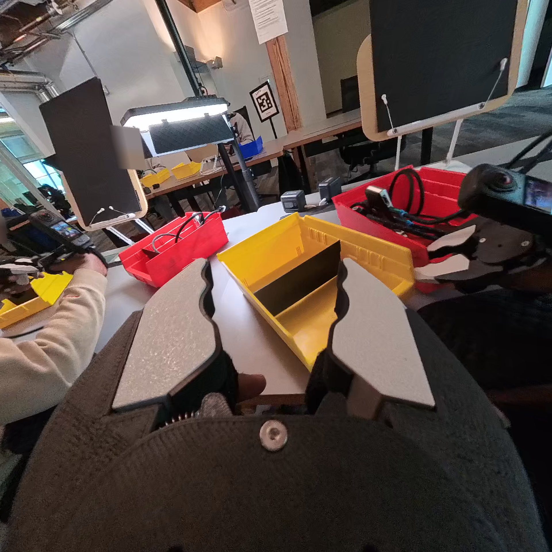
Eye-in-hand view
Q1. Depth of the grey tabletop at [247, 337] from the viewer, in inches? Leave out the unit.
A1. 16.7

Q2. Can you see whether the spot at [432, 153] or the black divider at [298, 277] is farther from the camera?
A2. spot at [432, 153]

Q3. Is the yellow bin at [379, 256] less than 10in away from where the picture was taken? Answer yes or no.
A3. no

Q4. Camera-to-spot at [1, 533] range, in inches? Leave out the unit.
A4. 14.4

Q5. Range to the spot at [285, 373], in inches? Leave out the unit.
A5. 13.6

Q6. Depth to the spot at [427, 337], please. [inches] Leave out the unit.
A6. 3.0

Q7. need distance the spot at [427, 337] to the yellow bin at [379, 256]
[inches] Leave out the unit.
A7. 12.5

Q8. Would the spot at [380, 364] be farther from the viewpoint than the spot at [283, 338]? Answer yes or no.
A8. no

